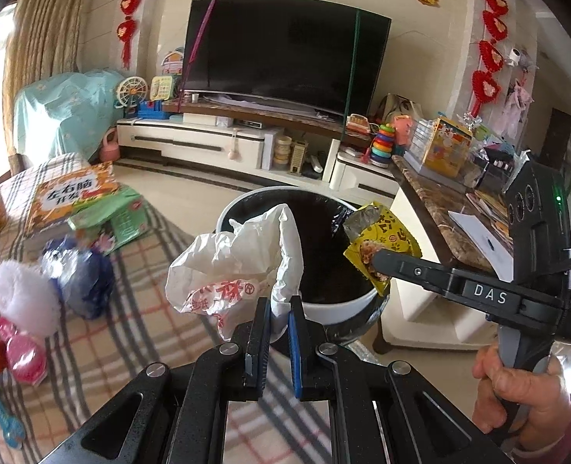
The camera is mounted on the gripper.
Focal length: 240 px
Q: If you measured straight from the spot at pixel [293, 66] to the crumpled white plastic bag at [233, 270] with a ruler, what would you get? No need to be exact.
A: approximately 1.38 metres
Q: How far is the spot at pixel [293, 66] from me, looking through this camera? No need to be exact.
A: approximately 1.12 metres
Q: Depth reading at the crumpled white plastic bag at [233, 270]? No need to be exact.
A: approximately 0.13 metres
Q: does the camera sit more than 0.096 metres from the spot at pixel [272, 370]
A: yes
